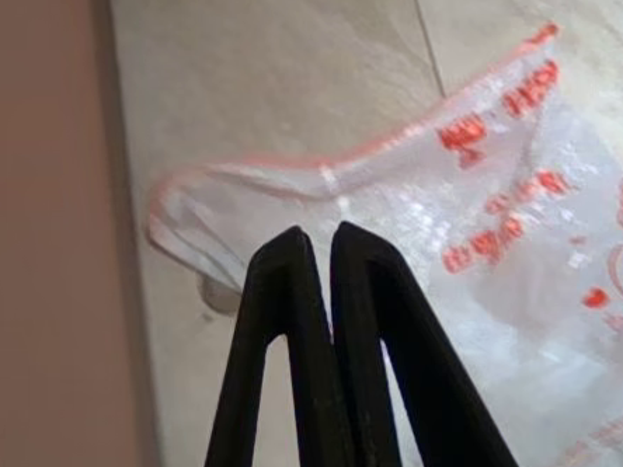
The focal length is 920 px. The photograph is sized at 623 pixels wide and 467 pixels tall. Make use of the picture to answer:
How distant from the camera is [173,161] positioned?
0.870 metres

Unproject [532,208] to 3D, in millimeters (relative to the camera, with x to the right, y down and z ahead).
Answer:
(166, -19, 713)

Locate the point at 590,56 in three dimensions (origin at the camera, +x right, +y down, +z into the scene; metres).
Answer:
(0.260, -0.166, 0.898)

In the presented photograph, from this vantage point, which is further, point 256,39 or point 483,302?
point 256,39

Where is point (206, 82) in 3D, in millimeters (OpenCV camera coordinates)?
(-105, -150, 914)

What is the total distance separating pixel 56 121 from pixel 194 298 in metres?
0.211

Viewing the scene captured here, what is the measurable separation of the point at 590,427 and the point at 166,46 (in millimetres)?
585

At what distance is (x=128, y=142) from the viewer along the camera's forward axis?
885 mm

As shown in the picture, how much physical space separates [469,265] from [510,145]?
0.368 feet

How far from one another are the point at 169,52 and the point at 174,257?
24.2 cm

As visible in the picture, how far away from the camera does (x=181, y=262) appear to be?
81.2cm

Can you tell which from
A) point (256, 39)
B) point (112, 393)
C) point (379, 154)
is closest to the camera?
point (112, 393)

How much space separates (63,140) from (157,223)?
16.0 cm

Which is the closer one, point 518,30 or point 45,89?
point 45,89

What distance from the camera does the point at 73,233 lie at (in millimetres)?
632

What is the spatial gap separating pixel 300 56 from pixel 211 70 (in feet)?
0.296

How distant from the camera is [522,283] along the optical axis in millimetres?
688

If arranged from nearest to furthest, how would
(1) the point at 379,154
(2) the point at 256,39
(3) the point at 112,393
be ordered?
1. (3) the point at 112,393
2. (1) the point at 379,154
3. (2) the point at 256,39

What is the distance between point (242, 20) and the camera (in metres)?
0.950

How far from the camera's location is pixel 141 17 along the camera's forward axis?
961 mm

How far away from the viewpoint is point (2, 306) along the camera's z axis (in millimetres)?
461

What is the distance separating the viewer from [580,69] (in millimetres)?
892
